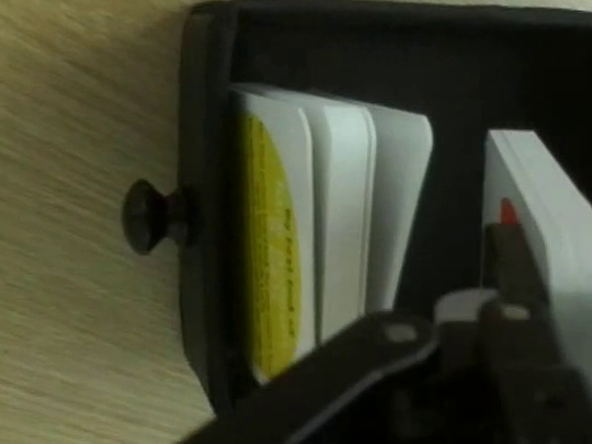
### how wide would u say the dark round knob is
1.9cm

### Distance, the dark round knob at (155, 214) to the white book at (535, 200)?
13.3cm

